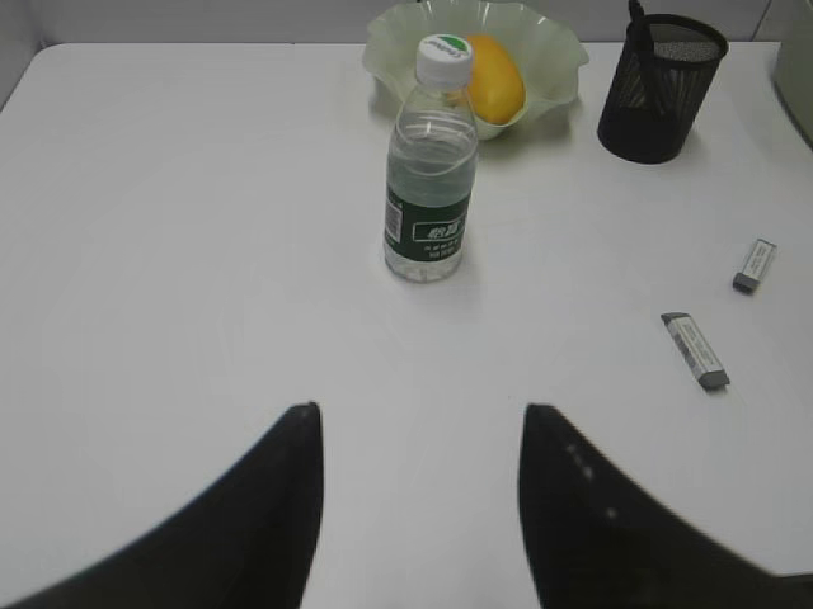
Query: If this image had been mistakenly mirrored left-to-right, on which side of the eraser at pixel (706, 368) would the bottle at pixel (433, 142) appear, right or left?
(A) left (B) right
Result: (B)
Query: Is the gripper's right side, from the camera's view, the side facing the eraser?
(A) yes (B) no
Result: (A)
